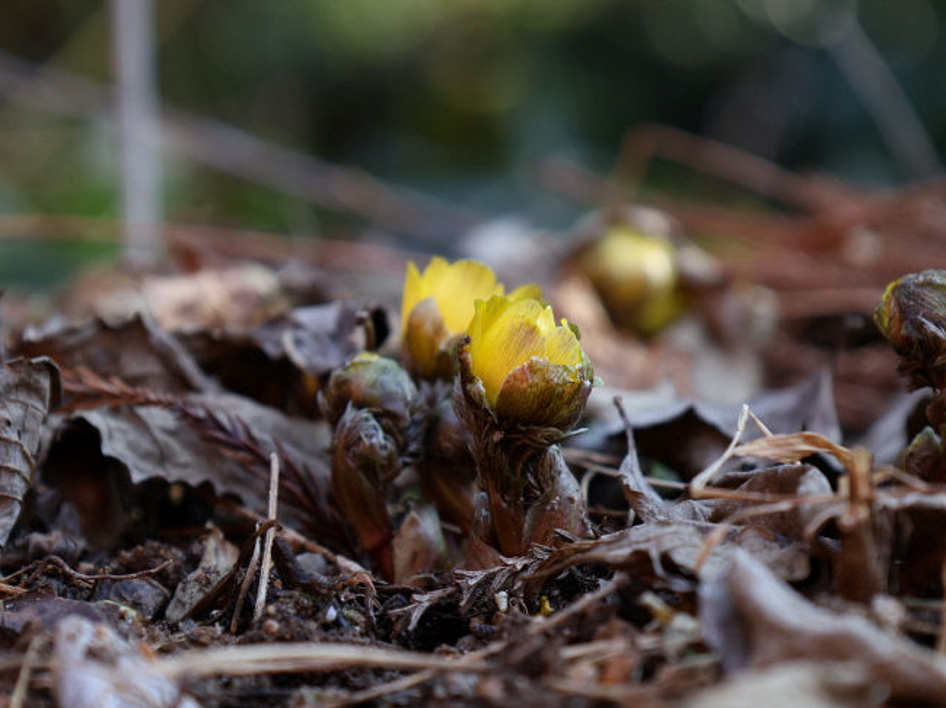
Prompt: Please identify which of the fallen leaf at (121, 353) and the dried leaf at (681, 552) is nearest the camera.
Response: dried leaf

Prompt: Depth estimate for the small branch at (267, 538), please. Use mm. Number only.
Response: 325

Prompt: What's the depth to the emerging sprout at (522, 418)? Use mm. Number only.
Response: 295

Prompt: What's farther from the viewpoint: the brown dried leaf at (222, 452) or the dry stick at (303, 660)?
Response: brown dried leaf

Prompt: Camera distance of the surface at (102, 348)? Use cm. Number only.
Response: 39.6

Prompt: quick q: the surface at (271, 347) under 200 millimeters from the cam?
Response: no

